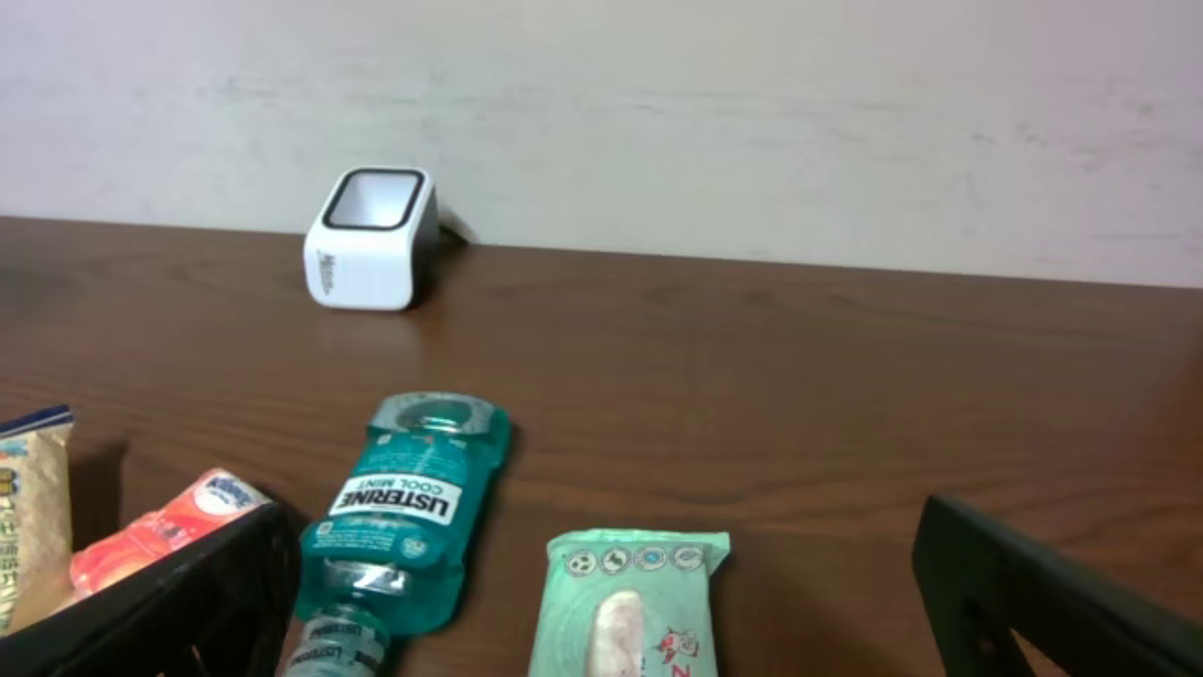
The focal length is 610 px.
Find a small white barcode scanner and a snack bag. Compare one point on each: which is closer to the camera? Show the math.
Small white barcode scanner: pixel (373, 234), depth ≈ 47.7 cm
Snack bag: pixel (624, 614), depth ≈ 23.1 cm
Comparison: 23.1 < 47.7
Answer: snack bag
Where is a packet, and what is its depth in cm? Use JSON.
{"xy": [34, 495], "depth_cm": 27.3}
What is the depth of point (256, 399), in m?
0.395
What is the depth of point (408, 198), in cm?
51.1
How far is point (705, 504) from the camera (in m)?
0.324
